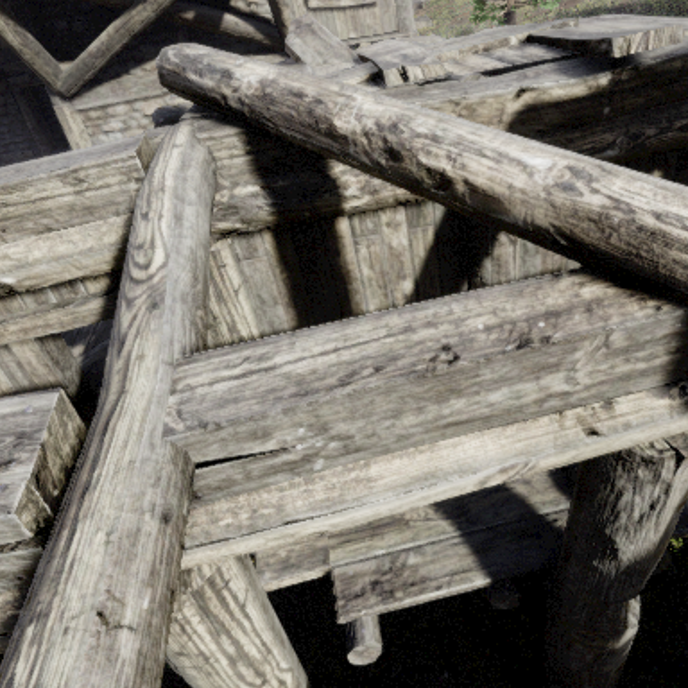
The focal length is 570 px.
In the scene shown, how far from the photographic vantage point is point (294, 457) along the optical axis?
2.23 m

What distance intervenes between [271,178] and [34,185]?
61.1 inches

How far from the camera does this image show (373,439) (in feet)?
7.34

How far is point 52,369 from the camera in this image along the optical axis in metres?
5.09

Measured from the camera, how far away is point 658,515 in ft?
9.60

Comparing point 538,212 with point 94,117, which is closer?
point 538,212

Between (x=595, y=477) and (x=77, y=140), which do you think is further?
(x=77, y=140)

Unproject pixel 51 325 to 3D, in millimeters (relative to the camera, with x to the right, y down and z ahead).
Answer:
(-2255, -175, 4658)

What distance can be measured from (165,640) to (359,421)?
2.83 feet

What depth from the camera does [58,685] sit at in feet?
4.92

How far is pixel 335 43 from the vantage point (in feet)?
19.7

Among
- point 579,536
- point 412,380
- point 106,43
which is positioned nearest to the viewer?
point 412,380

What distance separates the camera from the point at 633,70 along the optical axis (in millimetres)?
3802

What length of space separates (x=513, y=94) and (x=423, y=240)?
141 cm

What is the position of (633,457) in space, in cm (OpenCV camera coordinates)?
(137, 53, 270)

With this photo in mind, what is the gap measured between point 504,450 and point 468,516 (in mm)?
2751

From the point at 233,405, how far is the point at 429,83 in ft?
11.4

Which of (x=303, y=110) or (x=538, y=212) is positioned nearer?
(x=538, y=212)

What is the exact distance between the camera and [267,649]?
3.45 m

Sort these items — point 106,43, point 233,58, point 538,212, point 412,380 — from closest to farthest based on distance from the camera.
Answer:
point 412,380, point 538,212, point 233,58, point 106,43

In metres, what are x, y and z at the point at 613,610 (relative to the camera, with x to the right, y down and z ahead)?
(1.71, 1.65, 3.73)

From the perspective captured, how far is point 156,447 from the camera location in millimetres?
2022

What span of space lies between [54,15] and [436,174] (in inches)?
438
